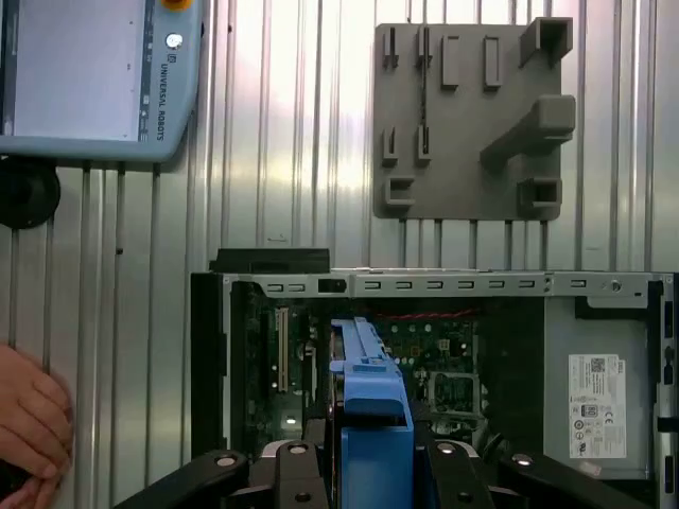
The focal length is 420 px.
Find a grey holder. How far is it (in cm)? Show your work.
Pixel: (474, 119)
Opposite edges: (474, 25), (474, 218)
Apparent span = 218 - 25 = 193 px
Actual span ≈ 21.6 cm
Depth = focal length * actual span / apparent span = 420 * 21.6 / 193 = 47.0 cm
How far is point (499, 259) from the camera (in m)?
0.472
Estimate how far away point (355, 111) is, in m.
0.475
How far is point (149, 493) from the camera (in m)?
0.092
